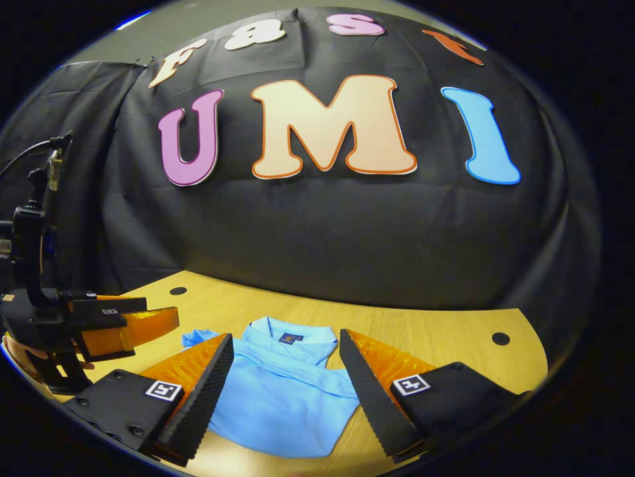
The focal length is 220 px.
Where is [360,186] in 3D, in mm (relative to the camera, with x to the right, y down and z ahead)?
(91, -120, 417)

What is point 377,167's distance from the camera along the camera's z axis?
400 mm

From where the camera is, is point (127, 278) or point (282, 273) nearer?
point (282, 273)

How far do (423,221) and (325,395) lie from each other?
15.74 inches

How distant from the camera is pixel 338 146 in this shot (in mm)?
402

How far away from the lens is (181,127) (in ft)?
1.422

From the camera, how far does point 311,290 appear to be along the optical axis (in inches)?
20.31

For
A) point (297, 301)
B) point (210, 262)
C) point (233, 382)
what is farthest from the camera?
point (210, 262)

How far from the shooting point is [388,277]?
455 mm

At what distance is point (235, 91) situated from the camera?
0.395 metres

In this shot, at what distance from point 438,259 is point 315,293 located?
31.4 cm

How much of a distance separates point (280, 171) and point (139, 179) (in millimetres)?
541

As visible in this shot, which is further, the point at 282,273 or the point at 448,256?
the point at 282,273

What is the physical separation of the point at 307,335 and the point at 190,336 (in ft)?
0.726

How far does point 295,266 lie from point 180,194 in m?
0.404

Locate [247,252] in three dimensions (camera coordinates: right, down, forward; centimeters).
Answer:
(-18.1, 4.1, 52.2)

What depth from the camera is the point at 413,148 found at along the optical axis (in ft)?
1.224

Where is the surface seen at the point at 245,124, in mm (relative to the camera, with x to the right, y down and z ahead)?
(-162, -314, 419)

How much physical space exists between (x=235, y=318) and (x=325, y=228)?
301 millimetres

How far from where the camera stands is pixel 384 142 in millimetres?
383

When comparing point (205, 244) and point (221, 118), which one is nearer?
point (221, 118)

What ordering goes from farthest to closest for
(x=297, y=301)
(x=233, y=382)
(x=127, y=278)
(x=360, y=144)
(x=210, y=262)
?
(x=127, y=278), (x=210, y=262), (x=297, y=301), (x=360, y=144), (x=233, y=382)

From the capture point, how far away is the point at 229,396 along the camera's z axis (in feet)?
0.644
